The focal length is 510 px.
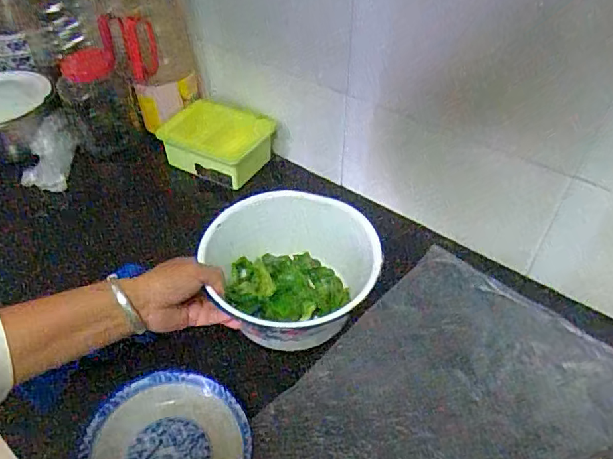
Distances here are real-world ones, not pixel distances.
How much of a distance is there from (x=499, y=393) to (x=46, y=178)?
74.2 centimetres

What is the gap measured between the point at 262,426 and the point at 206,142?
499 millimetres

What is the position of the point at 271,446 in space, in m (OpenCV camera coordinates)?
(-0.037, 0.223, 0.506)

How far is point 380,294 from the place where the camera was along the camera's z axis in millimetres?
667

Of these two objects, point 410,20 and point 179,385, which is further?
point 410,20

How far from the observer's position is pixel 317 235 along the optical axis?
614mm

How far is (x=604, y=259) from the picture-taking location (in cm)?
63.7

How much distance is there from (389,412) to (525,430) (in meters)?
0.138

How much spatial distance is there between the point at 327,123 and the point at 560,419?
0.522m

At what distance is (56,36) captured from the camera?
0.995 m

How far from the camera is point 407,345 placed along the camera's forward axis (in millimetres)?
615

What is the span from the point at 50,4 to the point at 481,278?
87.3 cm

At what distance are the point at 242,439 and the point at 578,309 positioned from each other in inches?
17.42

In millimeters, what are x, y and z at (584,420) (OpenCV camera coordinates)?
(287, 201, 553)

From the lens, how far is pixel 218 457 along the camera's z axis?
1.619ft

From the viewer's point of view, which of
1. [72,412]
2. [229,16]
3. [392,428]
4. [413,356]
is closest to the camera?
[72,412]

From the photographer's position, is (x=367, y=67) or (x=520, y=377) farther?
(x=367, y=67)

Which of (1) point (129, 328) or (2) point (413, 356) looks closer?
(1) point (129, 328)

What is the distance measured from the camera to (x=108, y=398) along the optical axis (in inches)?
20.21

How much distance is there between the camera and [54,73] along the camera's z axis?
3.324ft

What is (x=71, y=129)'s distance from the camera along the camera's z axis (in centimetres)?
87.0

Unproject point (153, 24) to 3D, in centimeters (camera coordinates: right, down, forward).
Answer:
(-24.0, -31.5, 79.9)

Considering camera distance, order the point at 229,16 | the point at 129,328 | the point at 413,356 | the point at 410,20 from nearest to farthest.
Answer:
the point at 129,328 → the point at 413,356 → the point at 410,20 → the point at 229,16
